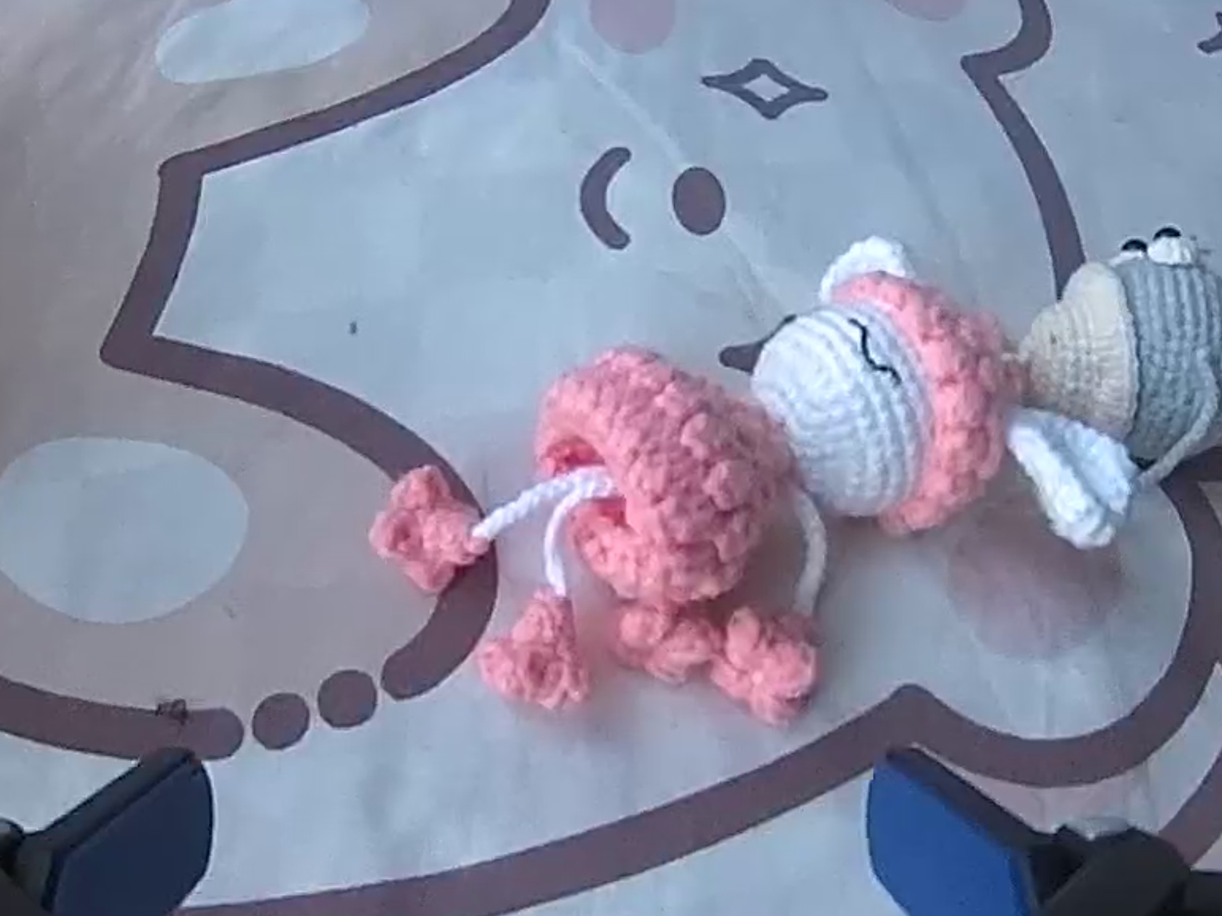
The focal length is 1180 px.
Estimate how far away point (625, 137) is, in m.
0.31
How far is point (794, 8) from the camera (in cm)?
34.7
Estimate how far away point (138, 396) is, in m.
0.27
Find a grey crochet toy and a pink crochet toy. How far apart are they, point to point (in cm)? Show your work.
Grey crochet toy: at (1146, 354), depth ≈ 24.0 cm
Pink crochet toy: at (882, 403), depth ≈ 22.1 cm
Difference in the image plane ≈ 7.2 cm
Depth difference = 24.0 - 22.1 = 1.9 cm
Distance = √(difference in the image plane² + depth difference²) = √(7.2² + 1.9²) = 7.4 cm
